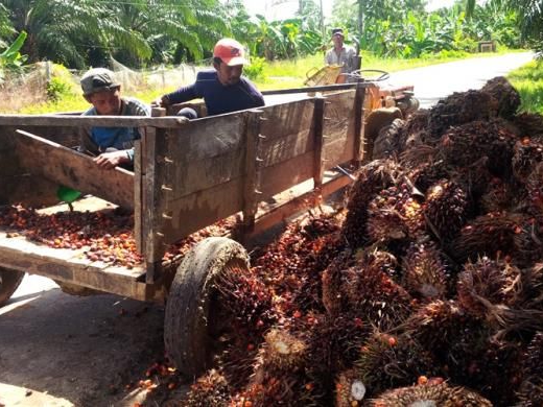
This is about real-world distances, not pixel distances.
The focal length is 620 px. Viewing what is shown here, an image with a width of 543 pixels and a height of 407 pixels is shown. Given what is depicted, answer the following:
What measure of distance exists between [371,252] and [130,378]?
175cm

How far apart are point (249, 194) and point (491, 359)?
2.24m

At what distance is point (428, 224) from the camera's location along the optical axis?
367 cm

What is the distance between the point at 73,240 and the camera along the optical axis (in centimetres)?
420

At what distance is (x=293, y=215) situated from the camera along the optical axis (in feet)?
19.2

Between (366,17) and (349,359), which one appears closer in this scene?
(349,359)

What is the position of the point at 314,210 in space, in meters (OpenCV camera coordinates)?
(0.37, 0.06, 5.35)

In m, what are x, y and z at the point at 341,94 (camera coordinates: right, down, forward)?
(0.70, -1.08, 6.12)

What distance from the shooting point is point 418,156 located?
4354mm

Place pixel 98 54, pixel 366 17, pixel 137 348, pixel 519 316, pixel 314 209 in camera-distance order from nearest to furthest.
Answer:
pixel 519 316 → pixel 137 348 → pixel 314 209 → pixel 98 54 → pixel 366 17

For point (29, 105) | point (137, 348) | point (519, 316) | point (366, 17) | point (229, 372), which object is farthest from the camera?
point (366, 17)

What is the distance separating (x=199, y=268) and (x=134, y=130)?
1.04 m

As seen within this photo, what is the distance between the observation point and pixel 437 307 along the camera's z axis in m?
3.02

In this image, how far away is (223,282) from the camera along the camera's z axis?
12.5 feet

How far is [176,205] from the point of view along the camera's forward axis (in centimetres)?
381

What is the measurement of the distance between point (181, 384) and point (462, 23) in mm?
46918

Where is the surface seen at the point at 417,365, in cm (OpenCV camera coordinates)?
(66, 74, 279)

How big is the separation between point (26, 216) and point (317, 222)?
6.94ft

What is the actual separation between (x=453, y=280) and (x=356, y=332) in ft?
2.11

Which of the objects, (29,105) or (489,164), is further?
(29,105)

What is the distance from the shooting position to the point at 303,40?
3728 cm

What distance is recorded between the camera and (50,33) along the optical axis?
23.9 meters

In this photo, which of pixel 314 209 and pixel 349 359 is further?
pixel 314 209
